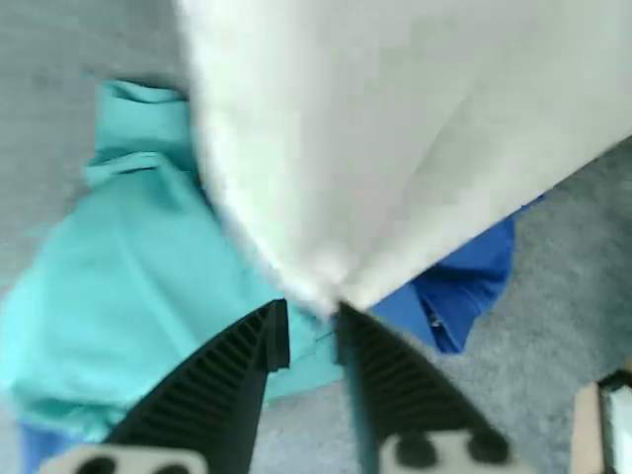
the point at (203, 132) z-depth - 23.3 cm
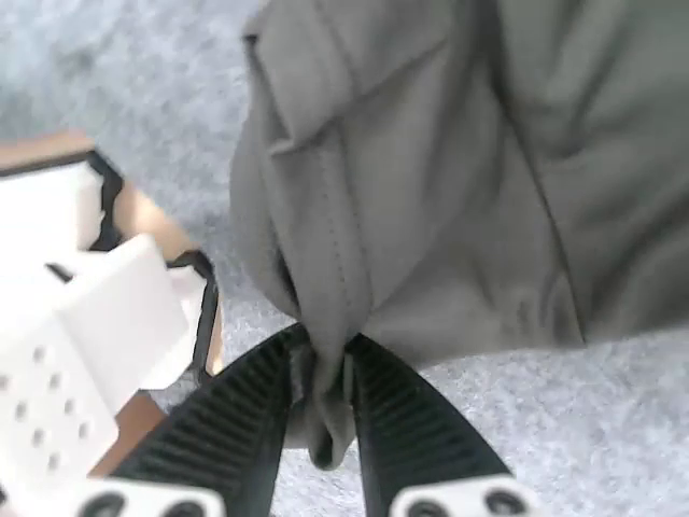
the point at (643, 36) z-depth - 12.7 cm
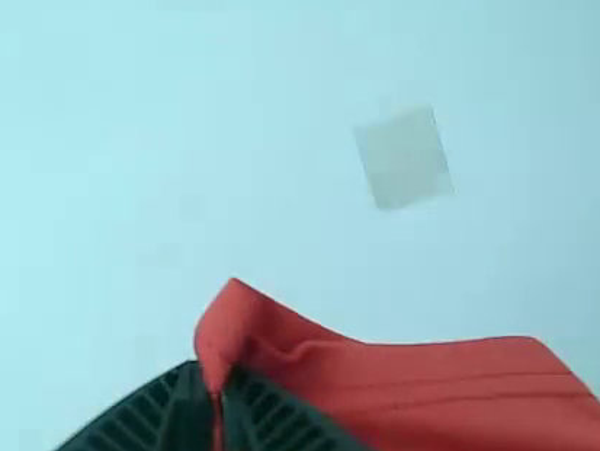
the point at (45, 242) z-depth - 48.3 cm
